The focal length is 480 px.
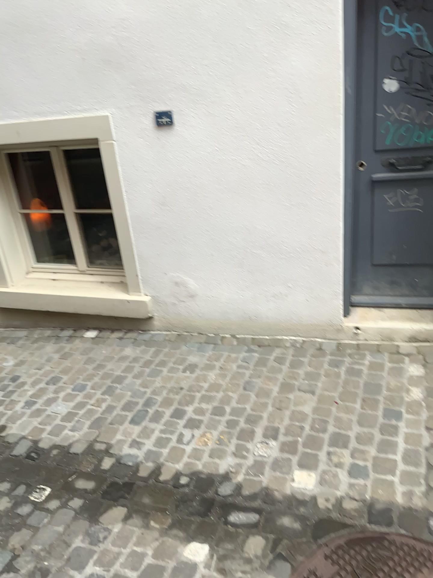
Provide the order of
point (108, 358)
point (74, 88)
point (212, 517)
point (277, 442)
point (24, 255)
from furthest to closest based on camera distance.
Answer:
point (24, 255)
point (108, 358)
point (74, 88)
point (277, 442)
point (212, 517)

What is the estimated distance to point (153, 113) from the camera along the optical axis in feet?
8.90

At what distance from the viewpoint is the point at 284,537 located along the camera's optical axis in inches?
71.8

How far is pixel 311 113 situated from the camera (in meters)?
2.43

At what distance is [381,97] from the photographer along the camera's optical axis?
8.17ft

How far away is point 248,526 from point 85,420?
1.14 metres

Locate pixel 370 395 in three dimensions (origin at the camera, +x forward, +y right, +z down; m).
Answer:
(2.47, 0.79, 0.58)

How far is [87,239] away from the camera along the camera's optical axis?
388 cm

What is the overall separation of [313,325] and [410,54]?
1.53 meters

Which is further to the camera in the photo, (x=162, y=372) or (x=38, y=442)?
(x=162, y=372)

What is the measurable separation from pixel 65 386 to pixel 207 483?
1.25 m

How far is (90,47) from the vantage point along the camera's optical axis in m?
2.68

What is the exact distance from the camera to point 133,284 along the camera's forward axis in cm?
329

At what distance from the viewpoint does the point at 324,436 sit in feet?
7.43

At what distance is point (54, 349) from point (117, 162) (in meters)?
1.40

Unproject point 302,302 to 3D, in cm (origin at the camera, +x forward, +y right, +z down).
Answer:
(287, 52, 12)

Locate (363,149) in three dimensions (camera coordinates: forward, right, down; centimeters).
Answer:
(261, 80, -72)

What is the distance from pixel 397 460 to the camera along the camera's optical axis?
2.07 m

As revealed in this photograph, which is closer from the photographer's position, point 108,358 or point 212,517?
point 212,517

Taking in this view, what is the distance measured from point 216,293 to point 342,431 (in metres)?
1.16

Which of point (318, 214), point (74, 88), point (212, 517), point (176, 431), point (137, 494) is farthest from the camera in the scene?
point (74, 88)

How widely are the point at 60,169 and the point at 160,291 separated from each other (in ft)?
3.61

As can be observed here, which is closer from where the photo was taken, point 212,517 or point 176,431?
point 212,517
